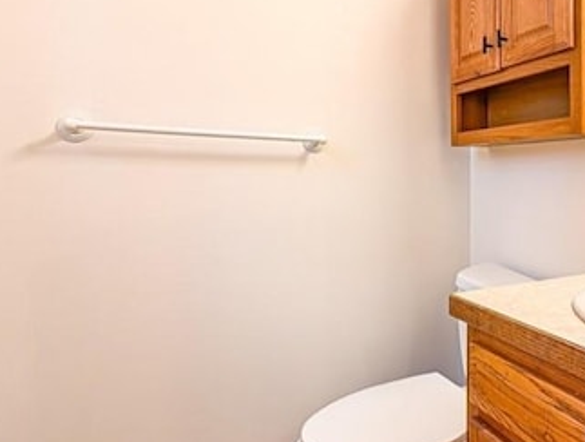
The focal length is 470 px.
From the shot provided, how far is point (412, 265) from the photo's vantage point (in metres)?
1.63

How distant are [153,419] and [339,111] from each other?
1028 mm

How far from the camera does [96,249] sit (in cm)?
136

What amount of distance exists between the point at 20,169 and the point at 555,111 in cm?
139

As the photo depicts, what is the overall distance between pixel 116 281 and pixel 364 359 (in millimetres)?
793

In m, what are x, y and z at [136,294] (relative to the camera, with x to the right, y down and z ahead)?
(-0.39, 0.19, 1.40)

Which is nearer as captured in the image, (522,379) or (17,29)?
(522,379)

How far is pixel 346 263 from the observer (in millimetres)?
1556

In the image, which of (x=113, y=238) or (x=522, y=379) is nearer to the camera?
(x=522, y=379)

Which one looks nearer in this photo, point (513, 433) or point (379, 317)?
point (513, 433)

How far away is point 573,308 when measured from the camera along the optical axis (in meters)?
0.68

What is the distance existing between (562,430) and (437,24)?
142 centimetres

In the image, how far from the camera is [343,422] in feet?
3.95

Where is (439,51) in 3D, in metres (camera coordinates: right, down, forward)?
(0.54, -0.62, 1.60)

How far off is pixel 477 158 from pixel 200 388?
1.17 metres

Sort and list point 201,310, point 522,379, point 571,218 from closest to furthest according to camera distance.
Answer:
point 522,379 → point 571,218 → point 201,310

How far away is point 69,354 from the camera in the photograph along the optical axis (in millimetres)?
1368

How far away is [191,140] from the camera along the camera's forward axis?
4.56ft

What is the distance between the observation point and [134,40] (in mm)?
1323

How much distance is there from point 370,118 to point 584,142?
68 centimetres

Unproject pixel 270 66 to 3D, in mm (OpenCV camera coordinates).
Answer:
(-54, -474, 1430)

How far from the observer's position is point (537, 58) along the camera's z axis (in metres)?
1.08

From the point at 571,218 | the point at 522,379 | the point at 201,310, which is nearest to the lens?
the point at 522,379
